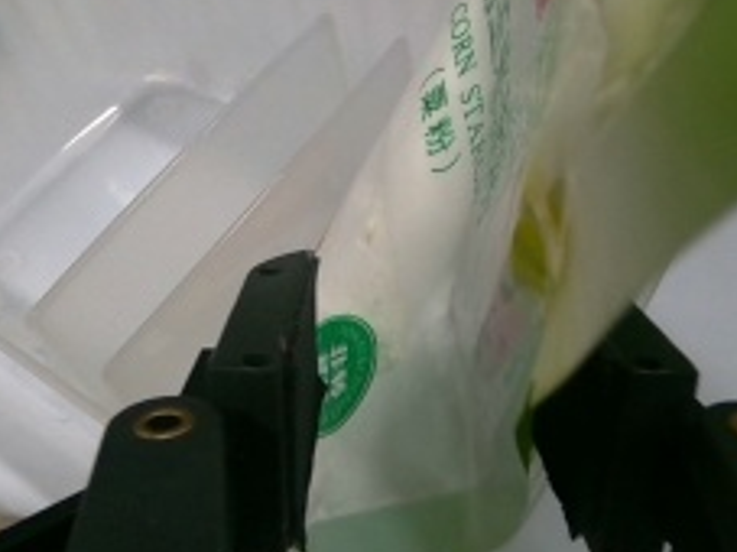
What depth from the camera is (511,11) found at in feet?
0.38

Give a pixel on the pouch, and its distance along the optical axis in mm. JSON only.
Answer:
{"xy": [420, 319], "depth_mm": 126}

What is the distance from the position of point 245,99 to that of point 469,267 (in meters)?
0.10

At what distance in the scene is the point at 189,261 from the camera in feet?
0.61

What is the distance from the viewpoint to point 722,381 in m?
0.20

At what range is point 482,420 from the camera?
0.287ft

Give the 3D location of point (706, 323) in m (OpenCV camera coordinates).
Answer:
(0.100, 0.014, 0.210)

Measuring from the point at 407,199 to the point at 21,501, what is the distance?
152mm

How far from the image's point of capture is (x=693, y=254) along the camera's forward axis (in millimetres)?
224

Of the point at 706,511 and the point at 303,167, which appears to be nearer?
the point at 706,511

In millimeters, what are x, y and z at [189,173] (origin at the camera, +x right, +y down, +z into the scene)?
(-48, -27, 187)

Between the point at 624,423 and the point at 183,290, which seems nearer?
the point at 624,423

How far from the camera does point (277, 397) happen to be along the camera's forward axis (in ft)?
0.25

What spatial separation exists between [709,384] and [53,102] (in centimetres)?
24.7

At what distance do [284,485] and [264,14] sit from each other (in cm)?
19.5

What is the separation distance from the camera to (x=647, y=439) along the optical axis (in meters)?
0.08

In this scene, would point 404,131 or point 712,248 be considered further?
point 712,248

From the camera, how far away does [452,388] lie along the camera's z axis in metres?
0.11
